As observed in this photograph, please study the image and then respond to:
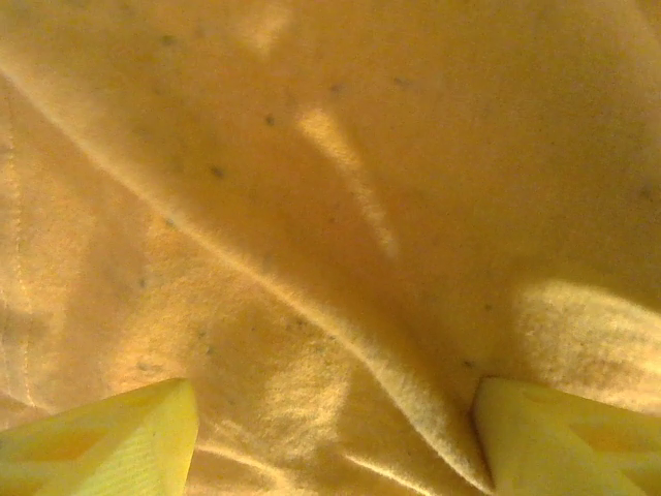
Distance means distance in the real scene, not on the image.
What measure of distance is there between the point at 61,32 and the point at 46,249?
0.169 ft

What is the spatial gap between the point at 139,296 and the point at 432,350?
70 mm

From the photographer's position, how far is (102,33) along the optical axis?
0.078 metres

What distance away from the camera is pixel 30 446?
6.4 centimetres

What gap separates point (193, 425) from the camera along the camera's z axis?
93 millimetres

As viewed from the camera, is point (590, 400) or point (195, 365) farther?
point (195, 365)

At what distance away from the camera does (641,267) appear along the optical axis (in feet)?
0.237

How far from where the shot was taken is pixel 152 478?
0.073 meters

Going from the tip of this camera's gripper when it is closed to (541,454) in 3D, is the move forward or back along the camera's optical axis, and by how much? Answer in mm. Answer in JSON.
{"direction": "back", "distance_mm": 26}

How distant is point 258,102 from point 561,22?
52 millimetres

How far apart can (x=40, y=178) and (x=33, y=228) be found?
1.4 centimetres

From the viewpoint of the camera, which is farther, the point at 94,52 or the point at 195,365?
the point at 195,365

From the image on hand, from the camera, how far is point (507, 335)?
81 millimetres

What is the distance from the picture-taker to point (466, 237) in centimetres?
7.6

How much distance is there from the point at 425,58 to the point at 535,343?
0.058 m

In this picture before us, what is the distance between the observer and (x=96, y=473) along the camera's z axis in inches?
2.25

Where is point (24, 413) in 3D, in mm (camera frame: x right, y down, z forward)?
(-96, 52, 126)

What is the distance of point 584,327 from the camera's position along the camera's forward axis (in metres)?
0.078

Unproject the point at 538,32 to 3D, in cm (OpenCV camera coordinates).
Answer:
(3.3, -3.4, 6.3)

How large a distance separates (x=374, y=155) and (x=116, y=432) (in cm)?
6.6

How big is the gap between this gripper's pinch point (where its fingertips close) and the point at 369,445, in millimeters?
16

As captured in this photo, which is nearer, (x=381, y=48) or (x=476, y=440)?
(x=381, y=48)

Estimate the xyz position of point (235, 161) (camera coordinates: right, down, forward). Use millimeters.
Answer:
(-19, -17, 81)

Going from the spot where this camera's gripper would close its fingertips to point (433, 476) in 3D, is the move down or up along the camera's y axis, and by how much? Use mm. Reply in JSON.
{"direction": "down", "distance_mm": 20}

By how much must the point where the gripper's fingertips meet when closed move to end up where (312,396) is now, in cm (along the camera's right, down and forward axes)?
(-0.6, 0.1, 0.4)
